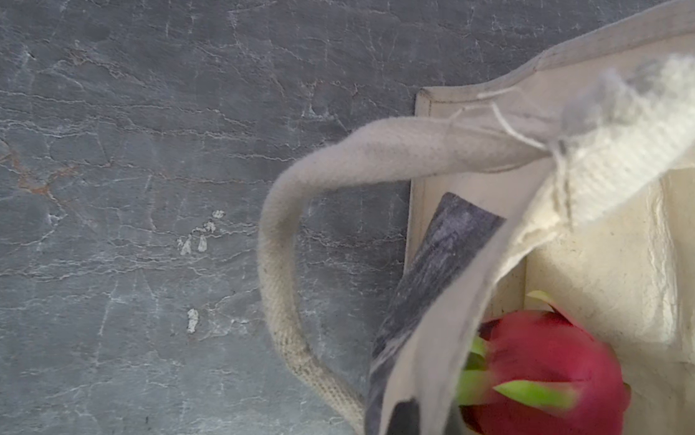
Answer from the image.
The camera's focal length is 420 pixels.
The surface at (58,356) has a depth from the camera of 0.30 m.
From where the picture was taken, the surface at (474,35) is about 0.35 m away.
From the lens, the surface at (247,84) is about 0.33 m away.
